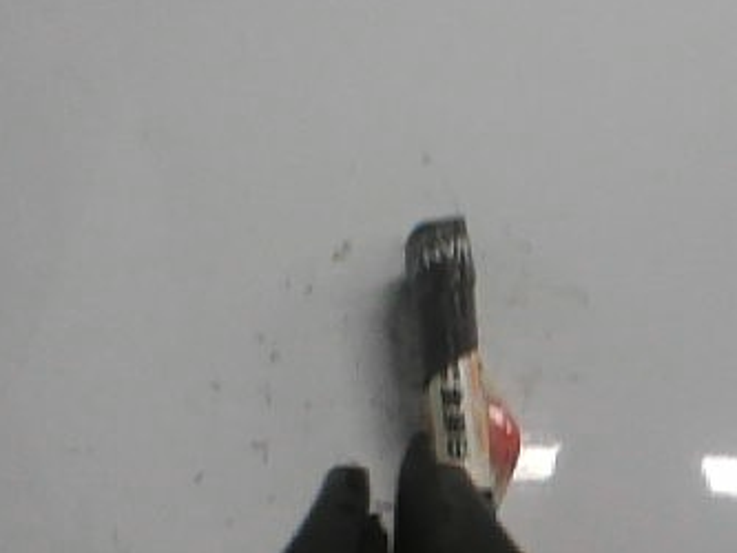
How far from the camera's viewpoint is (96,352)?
35.3 centimetres

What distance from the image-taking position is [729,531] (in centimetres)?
33.1

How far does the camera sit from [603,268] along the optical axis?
1.151 ft

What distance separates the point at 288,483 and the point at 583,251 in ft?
0.396

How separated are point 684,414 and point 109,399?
18.3 cm

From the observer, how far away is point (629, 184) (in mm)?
356

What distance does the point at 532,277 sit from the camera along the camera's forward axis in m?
0.351

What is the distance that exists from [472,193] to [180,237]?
0.320 feet

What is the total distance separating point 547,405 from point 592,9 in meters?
0.136

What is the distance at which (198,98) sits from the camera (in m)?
0.370

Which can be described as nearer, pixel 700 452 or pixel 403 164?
pixel 700 452

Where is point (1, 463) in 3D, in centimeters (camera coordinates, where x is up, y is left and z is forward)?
(-5.9, 11.6, 34.6)

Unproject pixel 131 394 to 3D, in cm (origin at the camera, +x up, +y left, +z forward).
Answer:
(-3.8, 7.6, 34.9)

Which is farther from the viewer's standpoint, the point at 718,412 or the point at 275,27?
the point at 275,27

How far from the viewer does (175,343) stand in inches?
13.86

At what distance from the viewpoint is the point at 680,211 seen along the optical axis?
353 millimetres

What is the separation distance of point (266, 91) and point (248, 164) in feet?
0.086

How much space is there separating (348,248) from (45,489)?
122 millimetres

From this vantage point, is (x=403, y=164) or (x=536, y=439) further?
(x=403, y=164)

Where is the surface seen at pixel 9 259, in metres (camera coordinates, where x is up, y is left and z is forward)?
(0.005, 0.117, 0.361)

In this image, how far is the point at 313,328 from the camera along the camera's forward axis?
0.351 m
